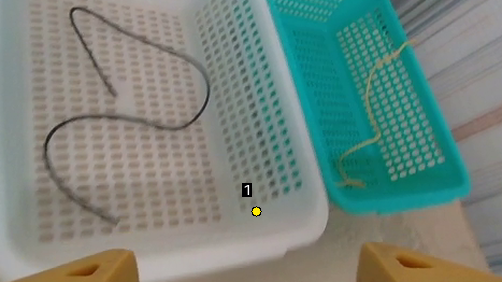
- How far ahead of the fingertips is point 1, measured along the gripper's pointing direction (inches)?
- ~10.0 inches
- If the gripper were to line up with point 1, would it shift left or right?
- Right
